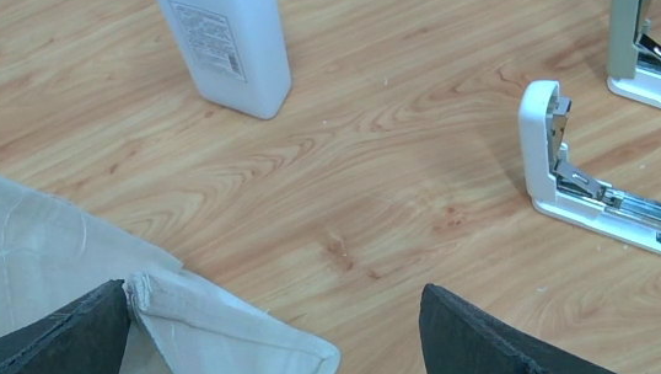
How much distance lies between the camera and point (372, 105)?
46.1 cm

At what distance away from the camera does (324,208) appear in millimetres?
422

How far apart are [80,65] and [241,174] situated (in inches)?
8.17

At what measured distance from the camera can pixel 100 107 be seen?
0.478 m

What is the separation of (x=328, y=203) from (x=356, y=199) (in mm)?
22

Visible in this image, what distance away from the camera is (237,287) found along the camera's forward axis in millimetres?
397

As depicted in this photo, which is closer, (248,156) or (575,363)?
(575,363)

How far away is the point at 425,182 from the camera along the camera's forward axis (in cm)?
42.7

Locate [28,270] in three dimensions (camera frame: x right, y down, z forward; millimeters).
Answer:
(-93, 25, 153)

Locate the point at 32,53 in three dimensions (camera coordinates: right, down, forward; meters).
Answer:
(-0.297, -0.133, 0.513)

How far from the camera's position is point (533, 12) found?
0.493m

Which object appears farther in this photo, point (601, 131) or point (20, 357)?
point (601, 131)

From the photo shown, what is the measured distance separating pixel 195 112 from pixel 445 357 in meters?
0.387

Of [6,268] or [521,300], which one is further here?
[521,300]

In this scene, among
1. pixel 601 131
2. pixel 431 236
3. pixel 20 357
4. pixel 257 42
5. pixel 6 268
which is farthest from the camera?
pixel 601 131

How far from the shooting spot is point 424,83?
468 mm

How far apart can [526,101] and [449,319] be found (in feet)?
0.764

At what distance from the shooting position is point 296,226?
0.417 meters

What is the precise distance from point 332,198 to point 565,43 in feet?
0.786

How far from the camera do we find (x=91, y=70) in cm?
49.7

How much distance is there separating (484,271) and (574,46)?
0.710ft

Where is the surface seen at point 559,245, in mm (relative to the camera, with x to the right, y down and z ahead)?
(165, 43, 399)

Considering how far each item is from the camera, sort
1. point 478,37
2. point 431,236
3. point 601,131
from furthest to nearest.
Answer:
1. point 478,37
2. point 601,131
3. point 431,236
